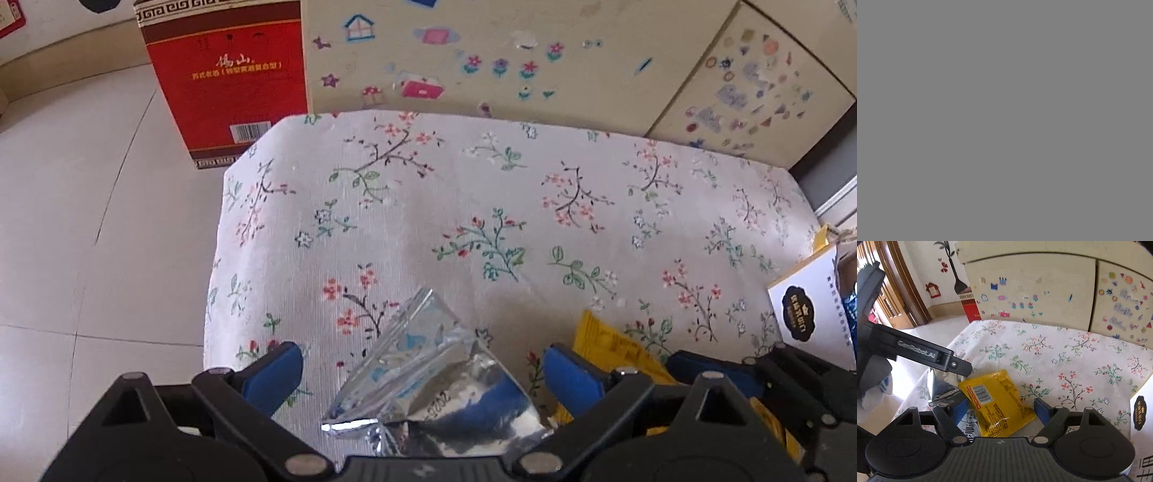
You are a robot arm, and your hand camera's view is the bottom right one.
| the yellow packet at (993, 400) width | 0.048m |
| farthest of the black-and-white packet at (969, 428) and the yellow packet at (993, 400) | The black-and-white packet |
| the silver packet at (941, 387) distance to camera | 0.145m |
